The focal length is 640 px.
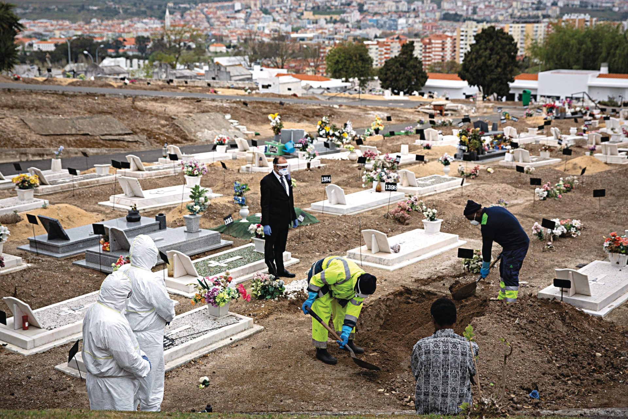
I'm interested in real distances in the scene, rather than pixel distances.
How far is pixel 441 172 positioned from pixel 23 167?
15.3 metres

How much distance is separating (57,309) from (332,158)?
51.6 ft

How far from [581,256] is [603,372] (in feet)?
17.6

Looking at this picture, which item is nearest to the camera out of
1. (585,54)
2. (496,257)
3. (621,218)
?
(496,257)

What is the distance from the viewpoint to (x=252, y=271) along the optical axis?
11.7 meters

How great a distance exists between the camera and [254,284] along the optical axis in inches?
397

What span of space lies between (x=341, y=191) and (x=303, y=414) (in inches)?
418

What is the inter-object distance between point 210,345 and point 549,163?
60.3 ft

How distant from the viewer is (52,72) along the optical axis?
7131 centimetres

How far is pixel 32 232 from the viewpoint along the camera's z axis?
14.6 metres

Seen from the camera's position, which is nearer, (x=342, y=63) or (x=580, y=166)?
(x=580, y=166)

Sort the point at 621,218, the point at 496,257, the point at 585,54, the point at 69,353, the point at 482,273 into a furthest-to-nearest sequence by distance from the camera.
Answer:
the point at 585,54 > the point at 621,218 > the point at 496,257 > the point at 482,273 > the point at 69,353

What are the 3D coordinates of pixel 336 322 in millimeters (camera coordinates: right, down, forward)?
(284, 1432, 8148)

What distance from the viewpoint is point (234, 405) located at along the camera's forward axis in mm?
6898

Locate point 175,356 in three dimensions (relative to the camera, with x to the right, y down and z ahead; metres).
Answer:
(-1.73, 1.83, 8.04)

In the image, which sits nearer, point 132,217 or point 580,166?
point 132,217

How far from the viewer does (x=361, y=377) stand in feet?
24.5

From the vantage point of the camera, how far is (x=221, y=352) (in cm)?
831

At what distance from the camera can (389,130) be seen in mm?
35562

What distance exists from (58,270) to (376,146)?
60.1 feet

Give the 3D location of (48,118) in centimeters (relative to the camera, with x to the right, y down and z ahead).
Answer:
(-1199, -411, 2903)

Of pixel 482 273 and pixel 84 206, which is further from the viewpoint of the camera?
pixel 84 206

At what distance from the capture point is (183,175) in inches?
840
